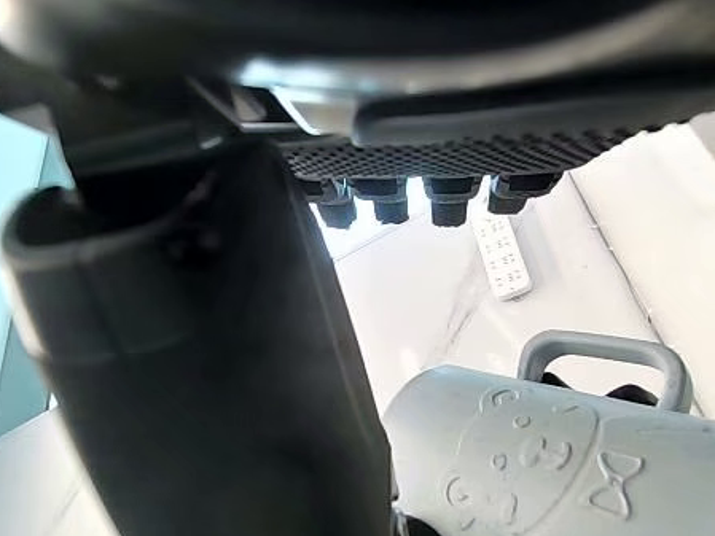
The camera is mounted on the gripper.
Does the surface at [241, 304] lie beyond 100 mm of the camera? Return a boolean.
False
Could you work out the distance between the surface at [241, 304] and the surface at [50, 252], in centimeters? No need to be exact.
2
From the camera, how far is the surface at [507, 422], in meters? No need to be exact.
0.13
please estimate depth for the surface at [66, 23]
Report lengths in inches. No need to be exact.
2
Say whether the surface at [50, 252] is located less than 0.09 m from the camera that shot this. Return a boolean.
True
